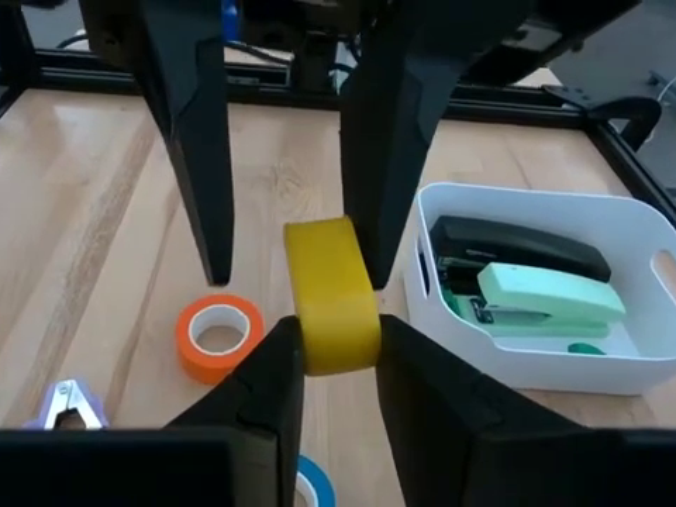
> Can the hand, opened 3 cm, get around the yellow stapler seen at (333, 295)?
yep
